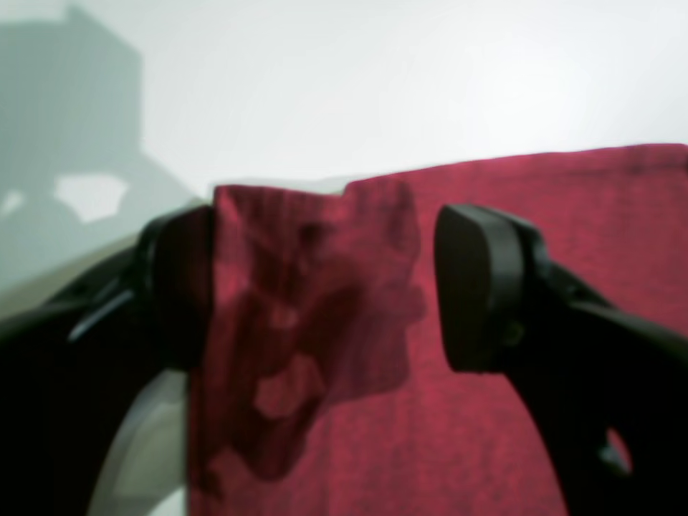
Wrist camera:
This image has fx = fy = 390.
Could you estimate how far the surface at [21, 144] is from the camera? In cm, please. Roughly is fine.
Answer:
9
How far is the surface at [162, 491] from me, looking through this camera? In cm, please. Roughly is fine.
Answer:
12
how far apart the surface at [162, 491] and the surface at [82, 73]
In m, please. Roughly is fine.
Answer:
0.12
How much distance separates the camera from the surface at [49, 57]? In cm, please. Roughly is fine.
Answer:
9
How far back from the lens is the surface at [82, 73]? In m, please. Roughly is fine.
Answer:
0.10
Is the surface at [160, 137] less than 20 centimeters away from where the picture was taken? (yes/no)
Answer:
yes
